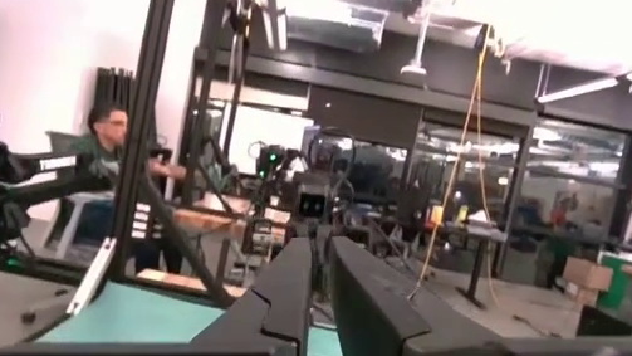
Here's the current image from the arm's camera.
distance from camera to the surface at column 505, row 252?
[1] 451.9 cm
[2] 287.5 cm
1
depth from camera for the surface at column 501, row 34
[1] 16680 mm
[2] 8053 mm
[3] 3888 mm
3
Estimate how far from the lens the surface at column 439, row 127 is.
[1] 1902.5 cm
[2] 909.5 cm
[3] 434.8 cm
3
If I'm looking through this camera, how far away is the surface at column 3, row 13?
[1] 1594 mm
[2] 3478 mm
2
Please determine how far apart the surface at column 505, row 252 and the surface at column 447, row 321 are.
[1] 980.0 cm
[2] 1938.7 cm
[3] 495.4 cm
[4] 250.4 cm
3
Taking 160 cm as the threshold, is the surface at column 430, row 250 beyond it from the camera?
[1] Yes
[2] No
1
